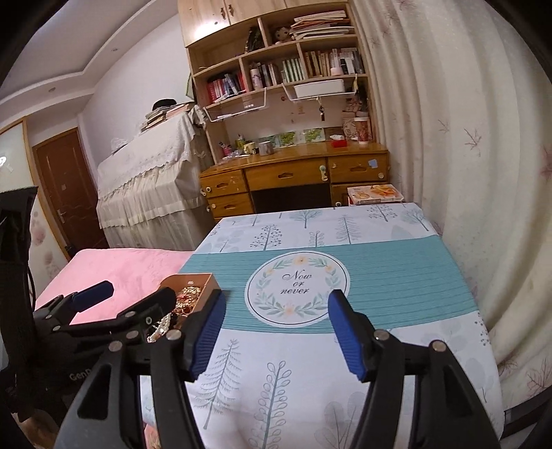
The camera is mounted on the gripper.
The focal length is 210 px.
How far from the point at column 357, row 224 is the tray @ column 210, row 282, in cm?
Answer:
Best guess: 38.4 centimeters.
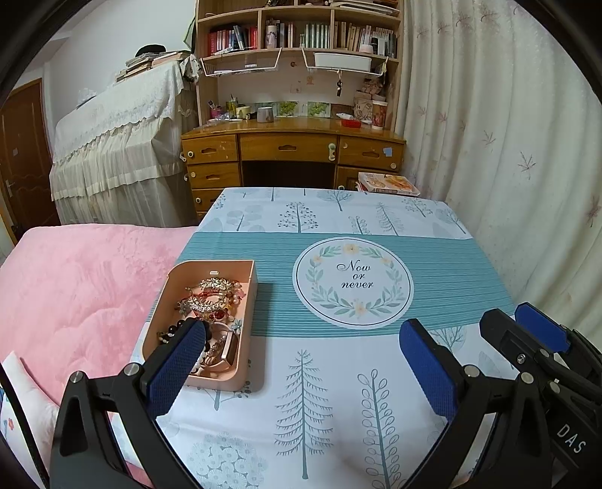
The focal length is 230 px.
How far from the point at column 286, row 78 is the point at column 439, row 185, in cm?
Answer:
Best guess: 119.5 centimeters.
